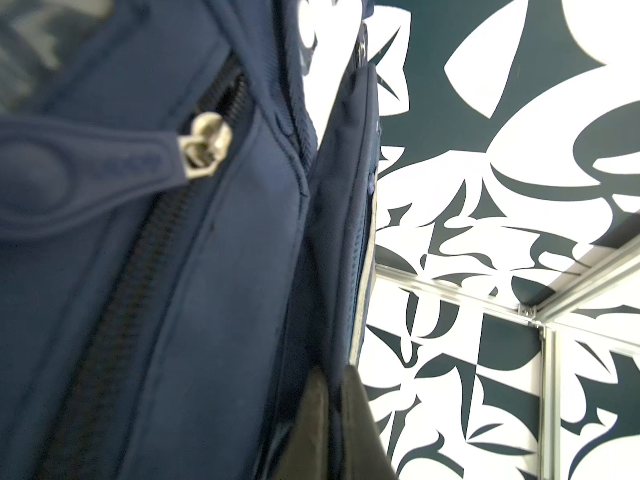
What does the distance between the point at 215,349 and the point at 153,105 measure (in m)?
0.054

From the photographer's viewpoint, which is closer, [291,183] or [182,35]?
[182,35]

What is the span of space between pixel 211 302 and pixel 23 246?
3.4 centimetres

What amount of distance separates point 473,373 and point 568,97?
0.612 meters

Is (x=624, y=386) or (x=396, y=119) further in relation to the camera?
(x=624, y=386)

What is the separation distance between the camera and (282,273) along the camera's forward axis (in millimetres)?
88

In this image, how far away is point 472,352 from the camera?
68.5 centimetres

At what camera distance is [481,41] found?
253mm

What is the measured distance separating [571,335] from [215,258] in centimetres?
88.4

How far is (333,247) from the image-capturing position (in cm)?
9.0

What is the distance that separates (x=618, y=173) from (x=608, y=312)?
0.407 metres

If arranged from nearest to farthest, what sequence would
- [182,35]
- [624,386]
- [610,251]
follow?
[182,35], [610,251], [624,386]

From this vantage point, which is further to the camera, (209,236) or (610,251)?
(610,251)

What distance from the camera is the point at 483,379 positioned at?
65.4cm

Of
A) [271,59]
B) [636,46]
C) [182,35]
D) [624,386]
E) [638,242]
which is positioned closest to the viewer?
[182,35]

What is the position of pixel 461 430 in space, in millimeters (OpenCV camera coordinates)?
(328, 411, 627)

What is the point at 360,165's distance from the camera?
0.337 feet

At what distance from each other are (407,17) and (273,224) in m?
0.288

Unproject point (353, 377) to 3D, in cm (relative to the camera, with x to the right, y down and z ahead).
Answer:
(1.0, 3.7, 7.9)

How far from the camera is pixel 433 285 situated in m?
0.760

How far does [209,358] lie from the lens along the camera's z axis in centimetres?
6.9

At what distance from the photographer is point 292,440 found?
6.4cm

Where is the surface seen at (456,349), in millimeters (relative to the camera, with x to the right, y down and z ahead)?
(357, 264, 698)
